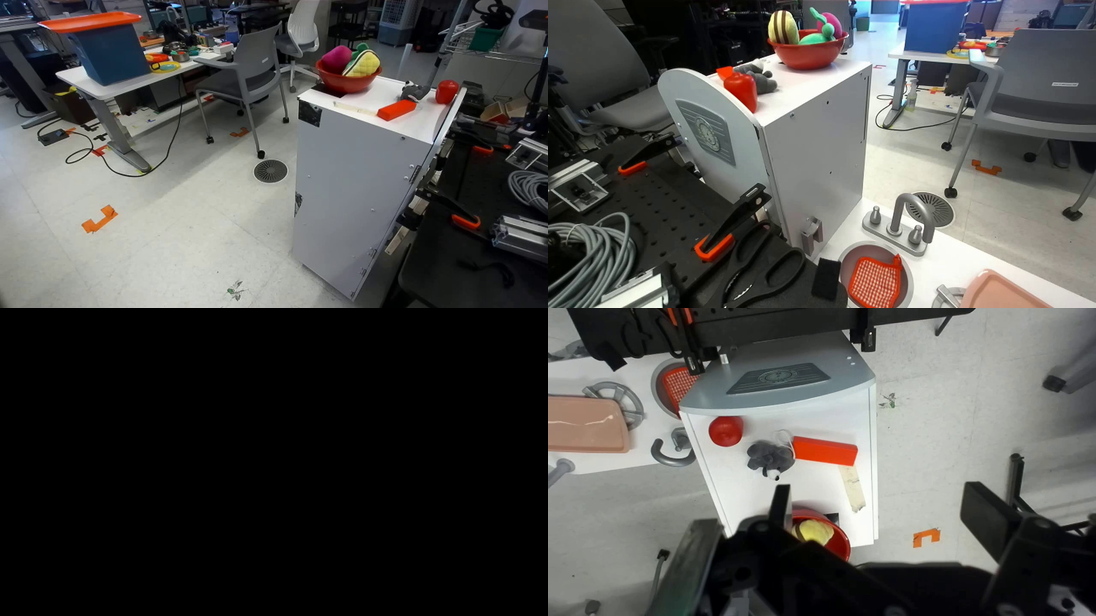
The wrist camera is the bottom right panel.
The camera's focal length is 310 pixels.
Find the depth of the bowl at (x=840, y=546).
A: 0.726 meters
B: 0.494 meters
B
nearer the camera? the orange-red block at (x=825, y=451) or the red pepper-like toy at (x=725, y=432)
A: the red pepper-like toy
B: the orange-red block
A
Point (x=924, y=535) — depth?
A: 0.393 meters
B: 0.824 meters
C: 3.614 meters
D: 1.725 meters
D
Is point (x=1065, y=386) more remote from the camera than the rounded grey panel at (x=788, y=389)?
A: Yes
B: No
A
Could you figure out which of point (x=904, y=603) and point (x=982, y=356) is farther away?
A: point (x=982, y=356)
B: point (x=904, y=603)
A
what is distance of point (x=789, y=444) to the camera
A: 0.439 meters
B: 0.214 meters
A
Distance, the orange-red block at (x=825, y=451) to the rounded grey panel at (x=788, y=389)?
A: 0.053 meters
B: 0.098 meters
B
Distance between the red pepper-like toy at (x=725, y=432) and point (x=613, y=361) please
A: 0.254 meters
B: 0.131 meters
A
